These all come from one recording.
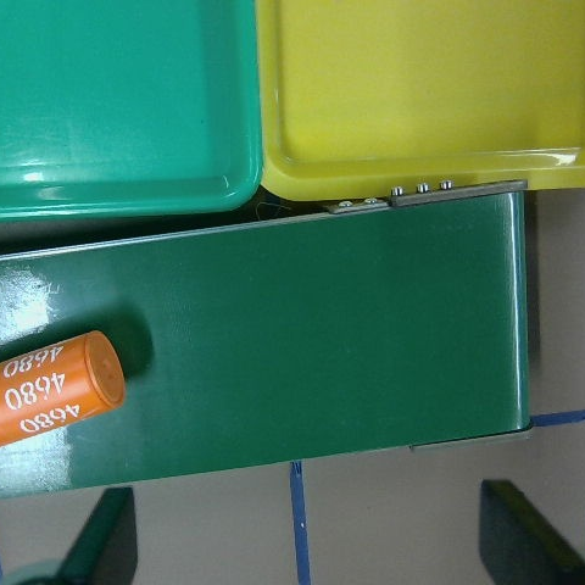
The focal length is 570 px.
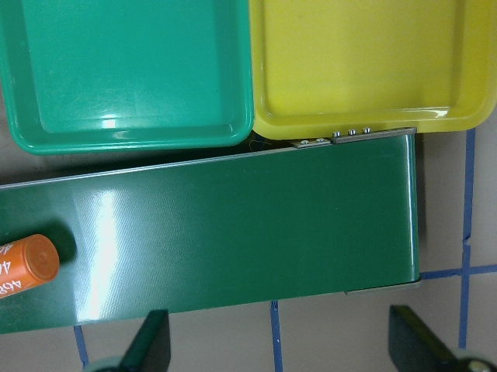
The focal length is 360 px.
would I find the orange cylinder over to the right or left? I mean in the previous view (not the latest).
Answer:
Left
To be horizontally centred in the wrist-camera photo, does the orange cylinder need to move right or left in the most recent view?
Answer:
Right
